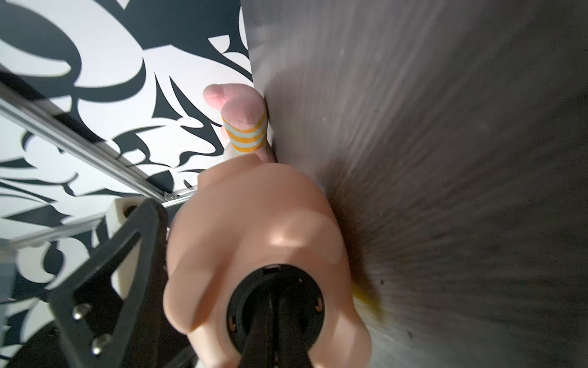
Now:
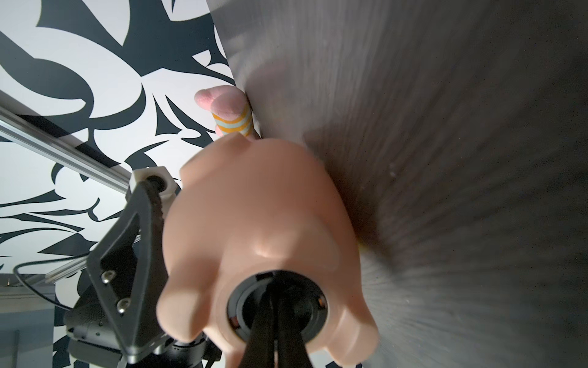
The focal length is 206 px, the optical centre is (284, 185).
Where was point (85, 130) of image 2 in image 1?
[68, 98]
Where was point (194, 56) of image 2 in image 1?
[210, 39]
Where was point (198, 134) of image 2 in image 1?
[201, 125]
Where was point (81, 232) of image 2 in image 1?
[53, 204]
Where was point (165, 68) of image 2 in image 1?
[173, 46]
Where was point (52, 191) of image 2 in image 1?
[22, 159]
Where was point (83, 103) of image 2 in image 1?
[67, 67]
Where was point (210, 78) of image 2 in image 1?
[225, 68]
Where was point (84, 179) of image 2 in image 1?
[61, 152]
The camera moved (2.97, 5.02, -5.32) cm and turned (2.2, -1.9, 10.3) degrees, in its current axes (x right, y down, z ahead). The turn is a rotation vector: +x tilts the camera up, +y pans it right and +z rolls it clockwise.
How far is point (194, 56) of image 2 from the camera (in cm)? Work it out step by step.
Same point in image 1: (210, 39)
Lens distortion: small, but non-square pixels can throw off triangulation
Depth by eye ~ 42.6 cm
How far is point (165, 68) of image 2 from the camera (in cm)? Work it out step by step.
Same point in image 1: (173, 46)
Lens distortion: small, but non-square pixels can throw off triangulation
Depth by eye ~ 42.0 cm
